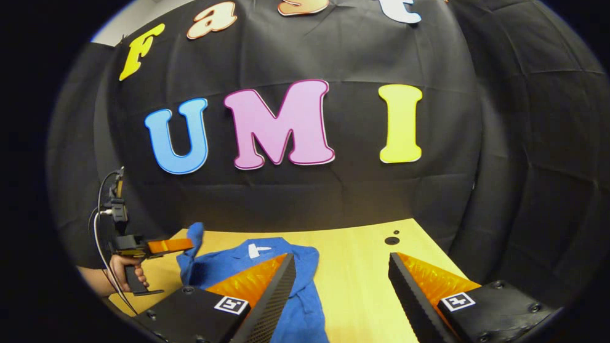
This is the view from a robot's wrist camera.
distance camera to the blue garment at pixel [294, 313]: 351 millimetres
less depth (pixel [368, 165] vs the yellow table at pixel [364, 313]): the yellow table at pixel [364, 313]
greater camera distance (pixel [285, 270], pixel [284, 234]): pixel [284, 234]
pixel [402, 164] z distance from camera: 669 millimetres
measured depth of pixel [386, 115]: 622 millimetres
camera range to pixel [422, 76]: 581 millimetres
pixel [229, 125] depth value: 654 millimetres
